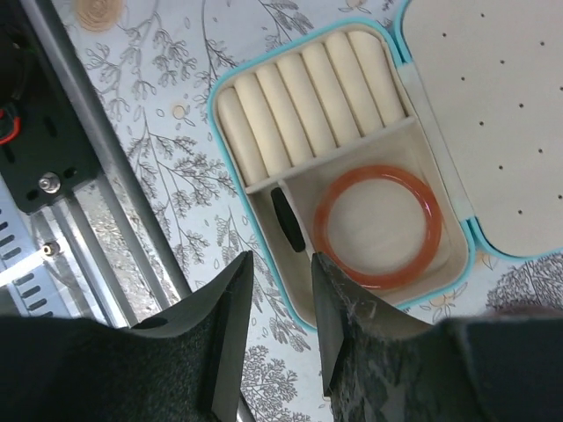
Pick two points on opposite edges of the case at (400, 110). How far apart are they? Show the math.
True span ≈ 14.8 cm
Edge pixels: (365, 19), (465, 276)
Apparent span = √((465 − 365)² + (276 − 19)²) = 276 px
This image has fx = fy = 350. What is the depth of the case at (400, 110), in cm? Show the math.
Depth = focal length × true span / apparent span = 350 × 14.8 / 276 = 18.8 cm
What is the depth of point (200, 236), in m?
0.239
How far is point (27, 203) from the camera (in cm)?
24.7
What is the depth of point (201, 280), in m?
0.242
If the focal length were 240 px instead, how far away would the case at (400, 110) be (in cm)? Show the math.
Depth = focal length × true span / apparent span = 240 × 14.8 / 276 = 12.9 cm
